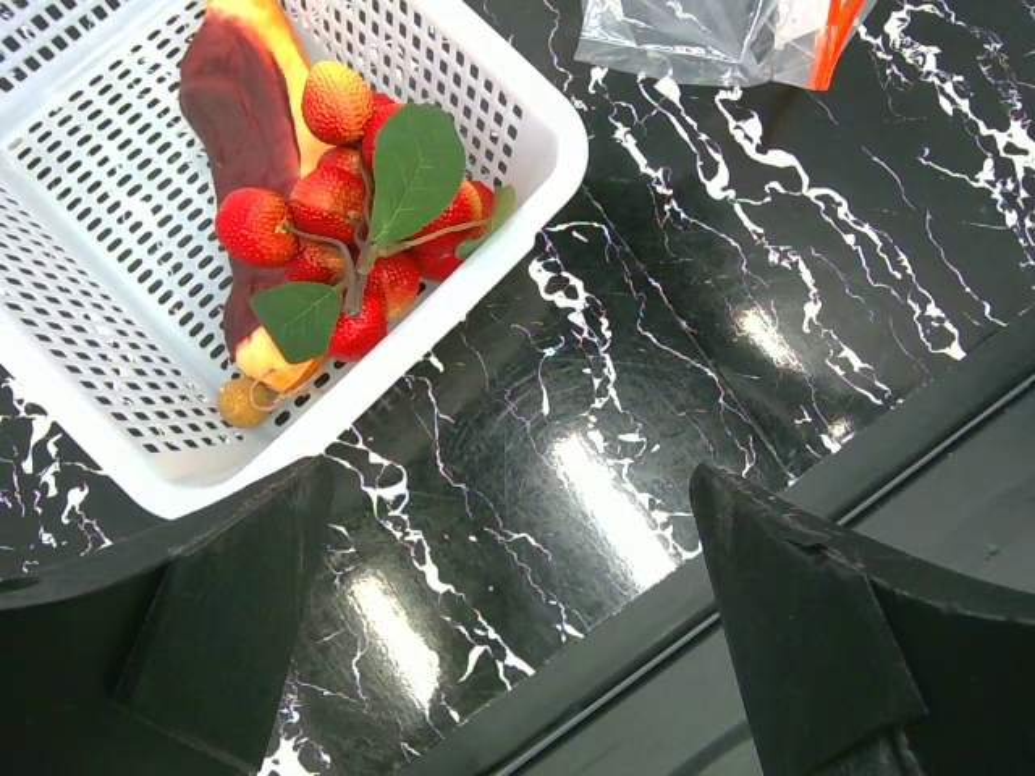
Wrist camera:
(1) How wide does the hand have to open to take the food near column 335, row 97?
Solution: roughly 3.3 cm
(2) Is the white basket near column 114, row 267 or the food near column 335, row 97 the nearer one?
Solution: It looks like the food is nearer.
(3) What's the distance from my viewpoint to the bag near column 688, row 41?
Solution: The bag near column 688, row 41 sits about 41.6 cm away.
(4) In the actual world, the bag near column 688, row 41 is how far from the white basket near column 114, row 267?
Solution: I get 39.3 cm.
